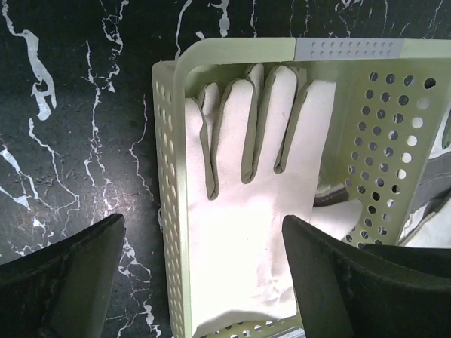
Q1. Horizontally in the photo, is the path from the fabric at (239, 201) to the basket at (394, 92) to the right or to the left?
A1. right

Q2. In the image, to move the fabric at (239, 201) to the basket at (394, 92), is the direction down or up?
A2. up

